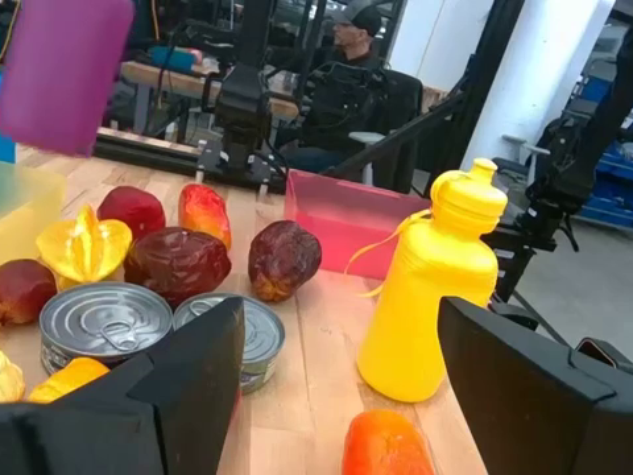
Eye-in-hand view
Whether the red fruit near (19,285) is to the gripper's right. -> no
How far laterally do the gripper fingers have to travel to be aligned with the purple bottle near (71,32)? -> left by 7.2 in
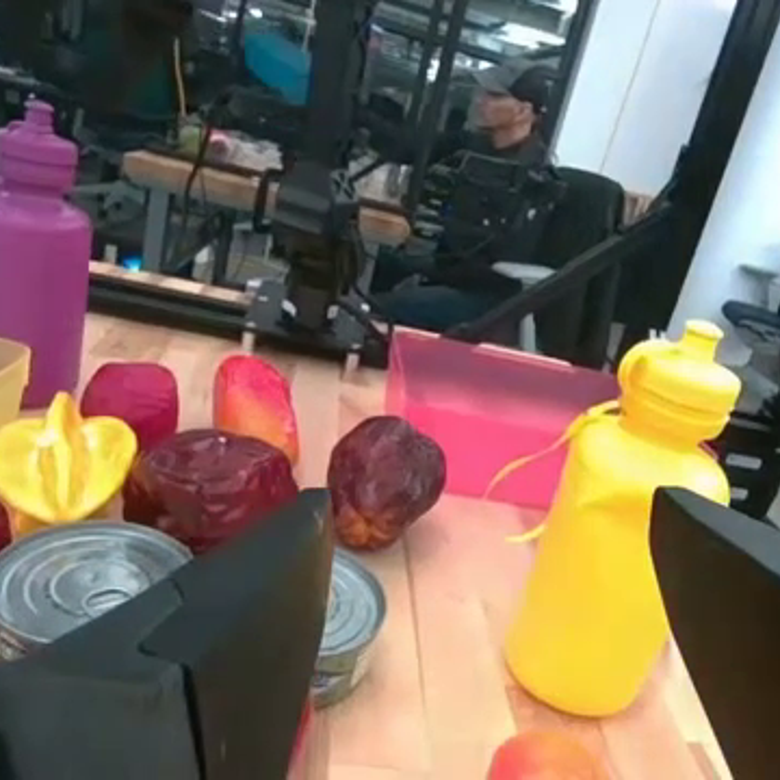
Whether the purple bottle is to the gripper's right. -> no
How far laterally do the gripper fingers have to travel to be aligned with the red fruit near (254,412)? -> left by 5.3 in
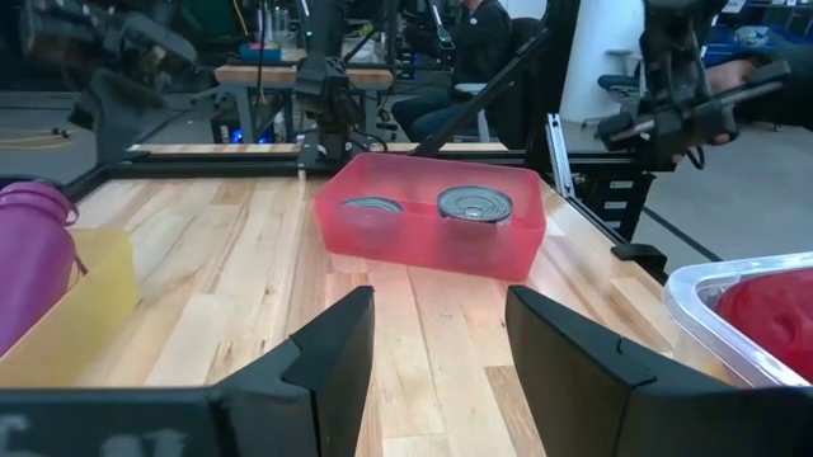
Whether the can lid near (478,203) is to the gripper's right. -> yes
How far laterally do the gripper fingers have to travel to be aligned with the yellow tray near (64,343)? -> left by 10.2 in
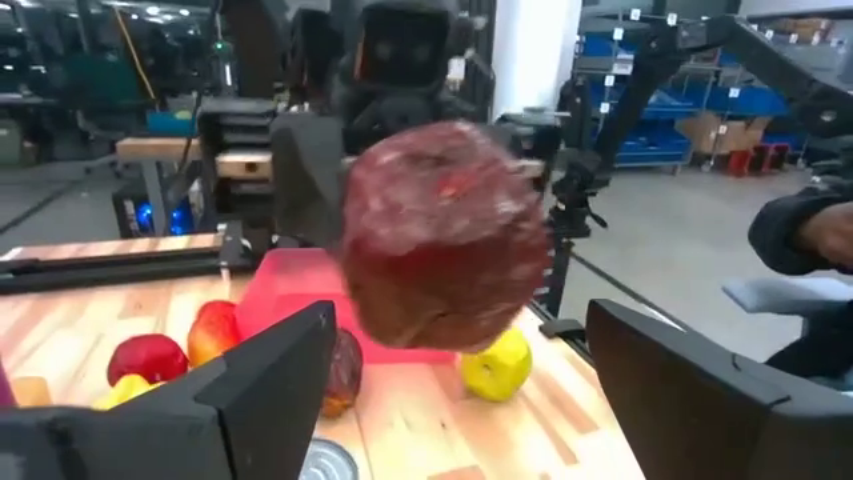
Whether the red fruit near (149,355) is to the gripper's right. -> no
